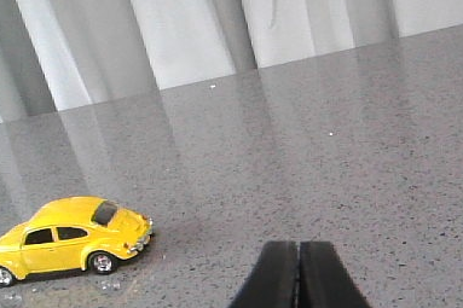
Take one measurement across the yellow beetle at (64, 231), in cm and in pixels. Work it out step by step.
Actual span ≈ 4.5 cm
Endpoints: (60, 199), (69, 268)
Apparent span = √((69 − 60)² + (268 − 199)²) = 70 px
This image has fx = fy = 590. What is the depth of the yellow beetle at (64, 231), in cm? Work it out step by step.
Depth = focal length × actual span / apparent span = 590 × 4.5 / 70 = 37.9 cm
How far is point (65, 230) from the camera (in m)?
0.37
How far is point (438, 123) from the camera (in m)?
0.48
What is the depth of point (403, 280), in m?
0.30
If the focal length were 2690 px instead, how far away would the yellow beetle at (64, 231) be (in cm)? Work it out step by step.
Depth = focal length × actual span / apparent span = 2690 × 4.5 / 70 = 172.9 cm
